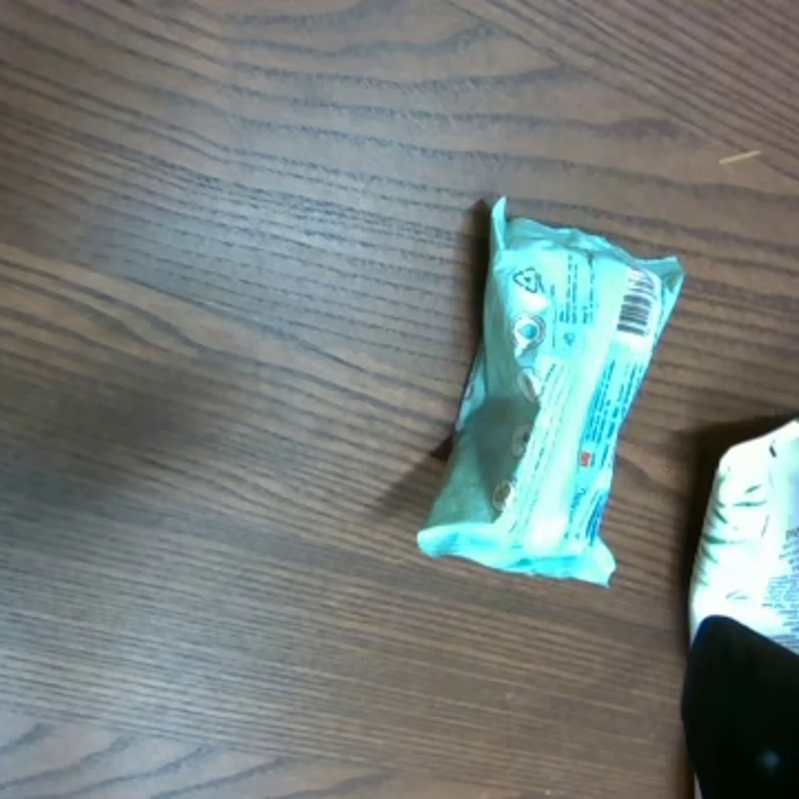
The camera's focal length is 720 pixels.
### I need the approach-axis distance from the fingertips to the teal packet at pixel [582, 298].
about 16.1 cm

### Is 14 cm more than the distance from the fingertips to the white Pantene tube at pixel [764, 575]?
no

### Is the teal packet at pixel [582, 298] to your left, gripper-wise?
no

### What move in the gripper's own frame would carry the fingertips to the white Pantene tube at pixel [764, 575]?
19.1 cm to the right, 11.9 cm down, 16.0 cm forward

